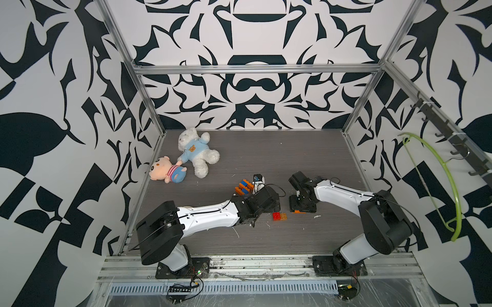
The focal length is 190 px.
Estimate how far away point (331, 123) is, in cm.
125.1
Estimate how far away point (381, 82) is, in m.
0.96
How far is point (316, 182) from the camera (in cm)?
66.5
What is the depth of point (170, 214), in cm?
44.7
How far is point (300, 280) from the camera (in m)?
0.73
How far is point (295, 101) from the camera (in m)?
1.13
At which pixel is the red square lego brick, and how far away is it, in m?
(276, 216), 0.857 m
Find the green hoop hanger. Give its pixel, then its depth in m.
(405, 136), 0.807 m
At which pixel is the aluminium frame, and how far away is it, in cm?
(401, 266), 77.3 cm
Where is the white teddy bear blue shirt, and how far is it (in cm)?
(194, 148), 102.4 cm
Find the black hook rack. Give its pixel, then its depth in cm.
(481, 167), 51.5 cm
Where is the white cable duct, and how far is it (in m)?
(160, 287), 0.713 m
